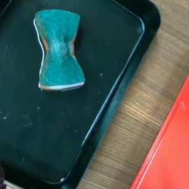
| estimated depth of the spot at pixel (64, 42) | 28.7 cm |
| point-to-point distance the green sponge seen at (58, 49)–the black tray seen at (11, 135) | 11.7 cm |
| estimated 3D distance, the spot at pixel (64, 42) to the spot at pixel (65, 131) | 11.1 cm |
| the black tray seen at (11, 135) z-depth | 30.0 cm |
